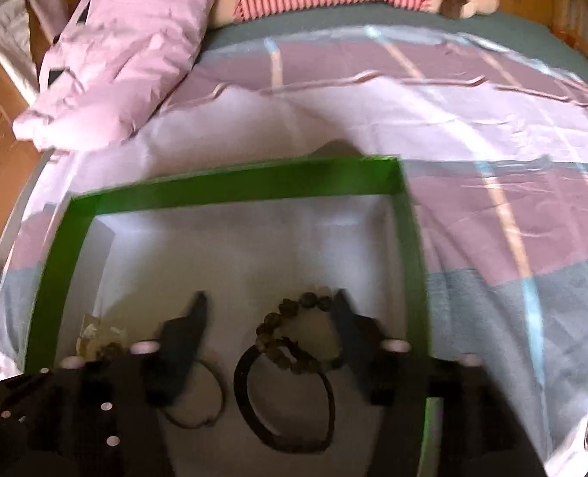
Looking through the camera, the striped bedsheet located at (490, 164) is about 21 centimetres away.
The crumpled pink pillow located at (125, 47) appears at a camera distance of 30 centimetres.
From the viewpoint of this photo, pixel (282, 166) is 15 centimetres away.
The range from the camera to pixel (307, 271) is 19 centimetres.
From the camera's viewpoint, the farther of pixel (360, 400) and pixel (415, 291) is pixel (360, 400).
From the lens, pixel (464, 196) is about 20 centimetres away.
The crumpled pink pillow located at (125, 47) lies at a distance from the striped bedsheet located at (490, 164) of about 56 centimetres.
